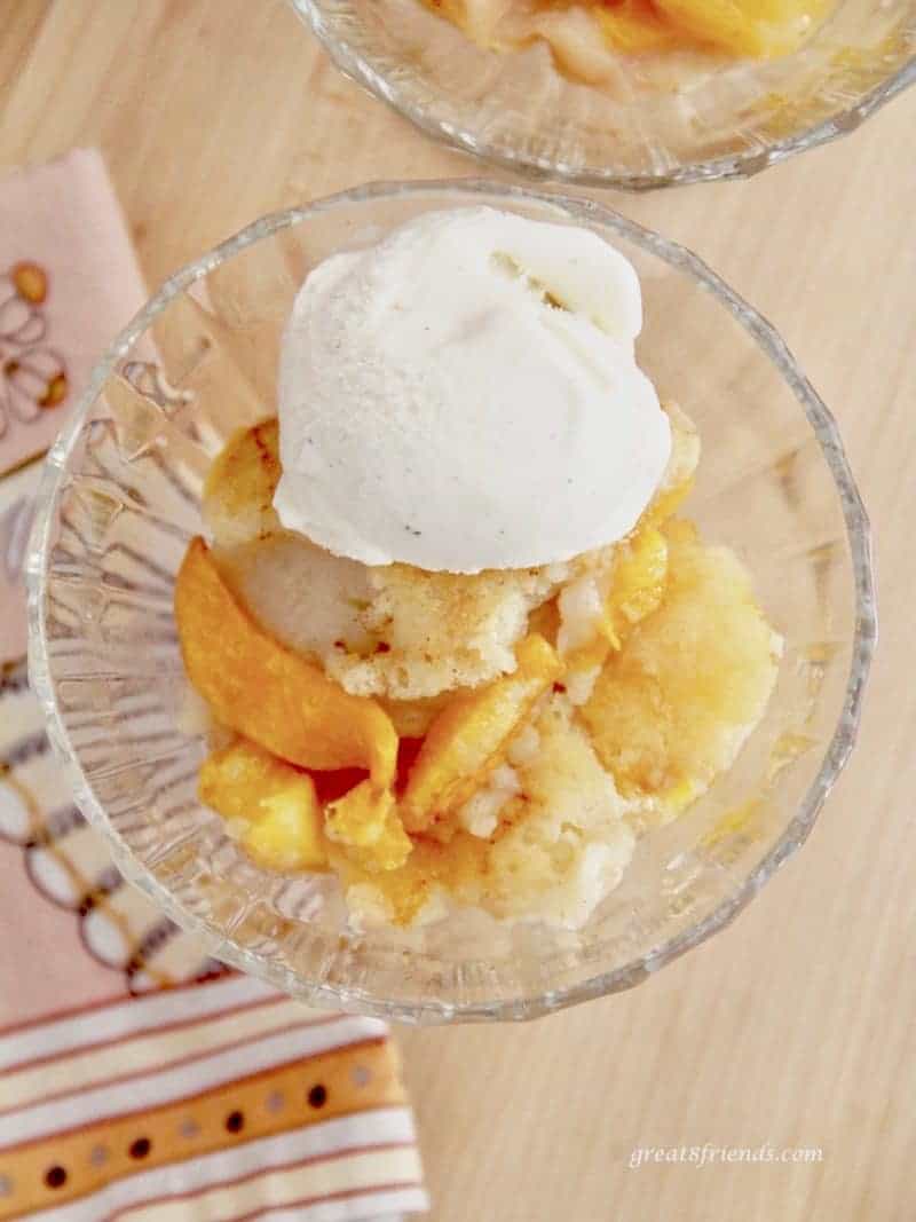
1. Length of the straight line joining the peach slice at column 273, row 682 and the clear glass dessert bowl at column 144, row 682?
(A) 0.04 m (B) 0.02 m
A
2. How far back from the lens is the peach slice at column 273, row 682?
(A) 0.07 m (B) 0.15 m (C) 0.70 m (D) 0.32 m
D
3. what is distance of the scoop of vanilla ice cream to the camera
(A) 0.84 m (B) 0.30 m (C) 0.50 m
B
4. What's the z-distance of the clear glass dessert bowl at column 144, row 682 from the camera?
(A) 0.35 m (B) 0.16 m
A
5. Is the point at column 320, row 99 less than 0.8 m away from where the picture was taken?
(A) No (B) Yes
B
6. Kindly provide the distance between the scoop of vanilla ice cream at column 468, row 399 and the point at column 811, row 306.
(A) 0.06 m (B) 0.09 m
B
